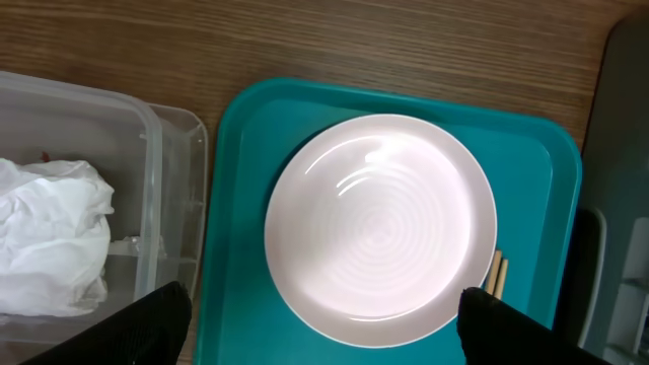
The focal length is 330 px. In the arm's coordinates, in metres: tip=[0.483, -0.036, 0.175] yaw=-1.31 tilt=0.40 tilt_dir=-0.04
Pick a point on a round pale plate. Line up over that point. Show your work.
Round pale plate: at (380, 228)
Where the gripper would land: (298, 209)
Gap right in the image: about 0.068 m
Gap up in the image: about -0.017 m
Image right, in the arm's axes = (cos(yaw), sin(yaw)) = (cos(-1.31), sin(-1.31)) = (0.258, -0.966)
Image up, in the arm's axes = (-sin(yaw), cos(yaw)) = (0.966, 0.258)
Move = gap right * image right + gap up * image up = 0.068 * (0.258, -0.966) + (-0.017) * (0.966, 0.258) = (0.001, -0.070) m
New position = tip + move = (0.483, -0.036) + (0.001, -0.070) = (0.484, -0.106) m
Distance to move = sqrt(0.001^2 + (-0.070)^2) = 0.070 m
Lined up to begin with (within 0.02 m)? 0.070 >= 0.02, so no
